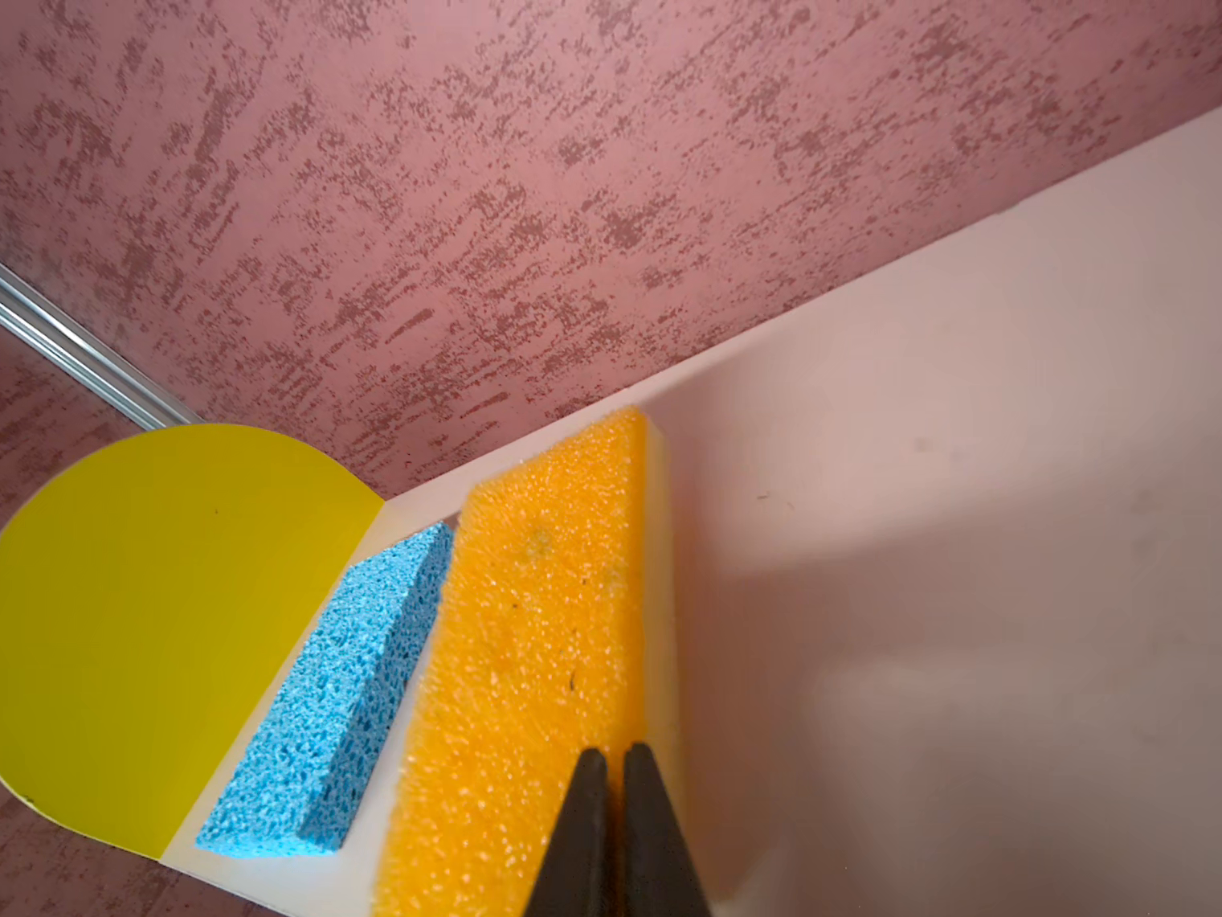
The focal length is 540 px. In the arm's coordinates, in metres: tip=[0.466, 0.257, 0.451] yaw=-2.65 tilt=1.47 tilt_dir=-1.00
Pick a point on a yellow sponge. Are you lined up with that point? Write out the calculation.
Yellow sponge: pixel (549, 677)
Spot straight below the gripper: (692, 844)
Offset right in the picture ≈ -0.012 m
Offset up in the picture ≈ 0.024 m
Picture right, in the arm's axes = (cos(yaw), sin(yaw)) = (cos(-2.65), sin(-2.65)) = (-0.882, -0.472)
Picture up, in the arm's axes = (-sin(yaw), cos(yaw)) = (0.472, -0.882)
Move = offset right × picture right + offset up × picture up = -0.012 × (-0.882, -0.472) + 0.024 × (0.472, -0.882) = (0.022, -0.016) m
New position = tip + move = (0.466, 0.257) + (0.022, -0.016) = (0.488, 0.241) m
Distance to move = √(0.022² + (-0.016)²) = 0.027 m
Lined up (within 0.02 m)? 0.027 ≥ 0.02, so no
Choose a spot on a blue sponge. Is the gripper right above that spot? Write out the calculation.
Blue sponge: pixel (287, 805)
Spot straight below the gripper: (692, 844)
Offset right in the picture ≈ -0.135 m
Offset up in the picture ≈ 0.040 m
Picture right, in the arm's axes = (cos(yaw), sin(yaw)) = (cos(-2.65), sin(-2.65)) = (-0.882, -0.472)
Picture up, in the arm's axes = (-sin(yaw), cos(yaw)) = (0.472, -0.882)
Move = offset right × picture right + offset up × picture up = -0.135 × (-0.882, -0.472) + 0.040 × (0.472, -0.882) = (0.138, 0.028) m
New position = tip + move = (0.466, 0.257) + (0.138, 0.028) = (0.604, 0.285) m
Distance to move = √(0.138² + 0.028²) = 0.141 m
Lined up (within 0.02 m)? 0.141 ≥ 0.02, so no
